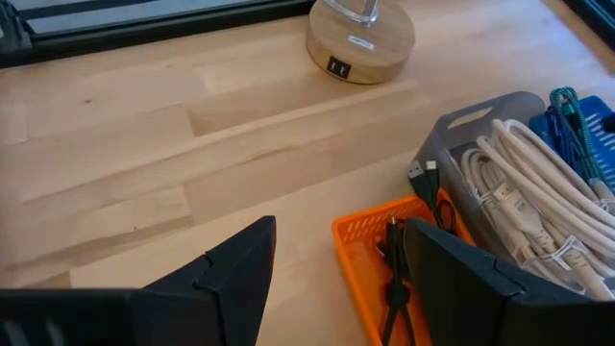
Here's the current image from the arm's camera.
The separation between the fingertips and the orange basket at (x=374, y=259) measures 8.1 inches.
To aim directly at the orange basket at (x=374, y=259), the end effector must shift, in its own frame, down.
